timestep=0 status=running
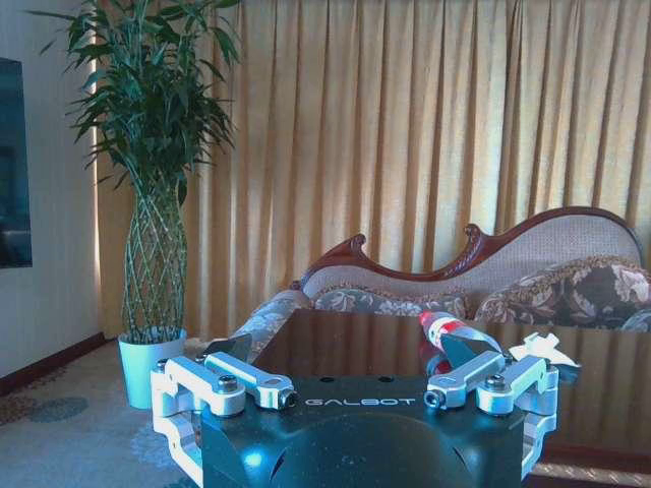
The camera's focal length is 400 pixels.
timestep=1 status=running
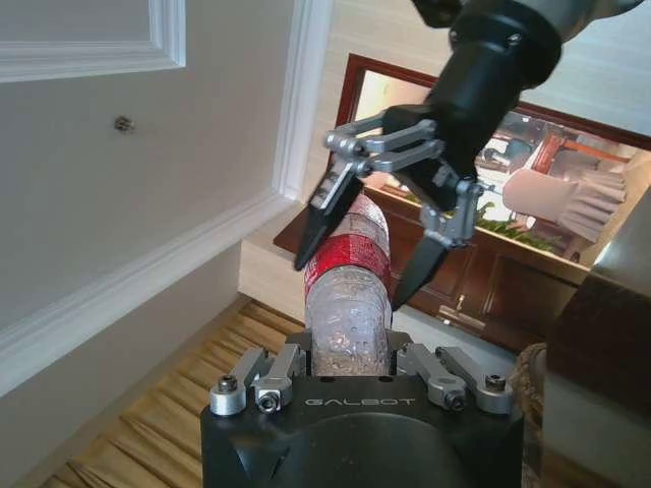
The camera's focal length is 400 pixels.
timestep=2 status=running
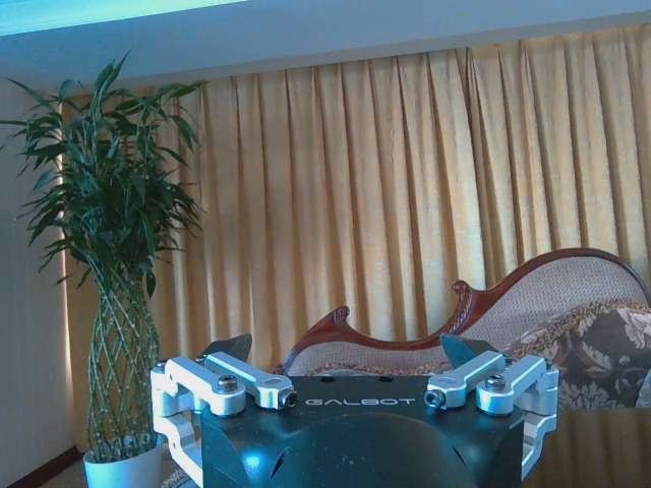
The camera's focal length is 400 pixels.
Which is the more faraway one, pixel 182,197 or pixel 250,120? Pixel 250,120 is further away.
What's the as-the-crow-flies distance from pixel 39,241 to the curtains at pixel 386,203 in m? I'd say 2.10 metres.
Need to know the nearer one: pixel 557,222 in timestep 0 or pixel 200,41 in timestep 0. The nearer one is pixel 557,222 in timestep 0.
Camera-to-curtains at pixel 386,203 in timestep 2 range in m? Close to 2.44 metres.
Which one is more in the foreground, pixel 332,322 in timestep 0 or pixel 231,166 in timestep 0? That's pixel 332,322 in timestep 0.
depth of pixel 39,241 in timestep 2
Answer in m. It's 2.38 metres away.
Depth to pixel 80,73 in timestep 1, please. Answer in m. The depth is 1.36 metres.
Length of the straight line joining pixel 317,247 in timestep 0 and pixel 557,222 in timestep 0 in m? Estimated: 1.38 metres.
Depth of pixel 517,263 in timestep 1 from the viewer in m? Estimated at 2.03 metres.
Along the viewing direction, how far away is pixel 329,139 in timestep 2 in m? Pixel 329,139 in timestep 2 sits about 2.49 metres away.
